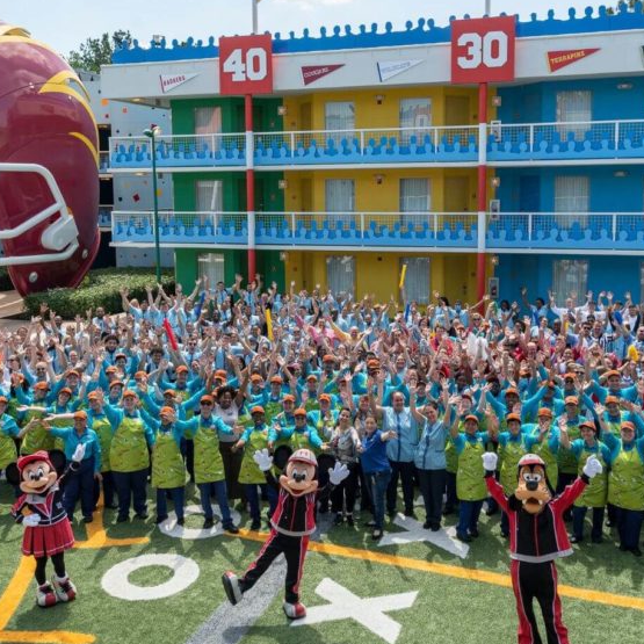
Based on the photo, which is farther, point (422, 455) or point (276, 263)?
point (276, 263)

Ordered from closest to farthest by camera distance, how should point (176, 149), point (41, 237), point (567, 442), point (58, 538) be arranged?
point (58, 538) → point (567, 442) → point (41, 237) → point (176, 149)

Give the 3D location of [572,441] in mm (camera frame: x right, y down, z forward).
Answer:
(2783, 1325, 9181)

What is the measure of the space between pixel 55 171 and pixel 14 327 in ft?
15.3

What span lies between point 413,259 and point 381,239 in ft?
6.63

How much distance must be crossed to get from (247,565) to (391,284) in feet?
54.5

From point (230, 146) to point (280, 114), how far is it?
1.87m

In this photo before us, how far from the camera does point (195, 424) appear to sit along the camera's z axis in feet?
31.1

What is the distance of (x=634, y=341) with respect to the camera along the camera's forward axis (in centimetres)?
1422

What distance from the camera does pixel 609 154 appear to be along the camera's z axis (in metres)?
21.0

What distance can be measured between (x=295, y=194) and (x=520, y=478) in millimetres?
19666

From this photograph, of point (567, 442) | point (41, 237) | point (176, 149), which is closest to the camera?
point (567, 442)

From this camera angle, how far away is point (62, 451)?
951 cm

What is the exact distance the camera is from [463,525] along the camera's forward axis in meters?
9.16

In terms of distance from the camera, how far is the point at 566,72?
21.2 metres

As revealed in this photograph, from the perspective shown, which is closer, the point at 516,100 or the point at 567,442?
the point at 567,442

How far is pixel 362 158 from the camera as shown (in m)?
23.0

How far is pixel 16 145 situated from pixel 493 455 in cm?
1716

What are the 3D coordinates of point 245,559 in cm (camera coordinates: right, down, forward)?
(-82, 254, 875)

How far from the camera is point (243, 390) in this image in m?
10.4

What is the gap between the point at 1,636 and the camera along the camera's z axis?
7.28 m

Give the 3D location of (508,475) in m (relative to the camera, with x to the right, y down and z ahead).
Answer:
(2.08, 1.70, 9.18)
